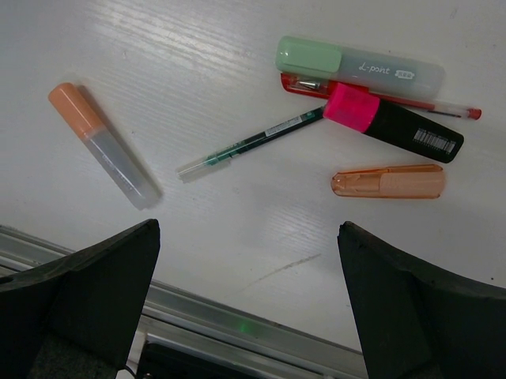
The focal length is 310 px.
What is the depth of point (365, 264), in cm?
11.1
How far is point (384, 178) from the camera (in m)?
0.24
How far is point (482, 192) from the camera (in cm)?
24.6
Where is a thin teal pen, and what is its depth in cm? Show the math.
Pixel: (201, 167)
Edges: (178, 177), (322, 114)
Span in the image = √((322 - 178)² + (177 - 114)²) = 157 px
Real span ≈ 13.0 cm
Depth = focal length × real span / span in the image = 310 × 13.0 / 157 = 25.7 cm
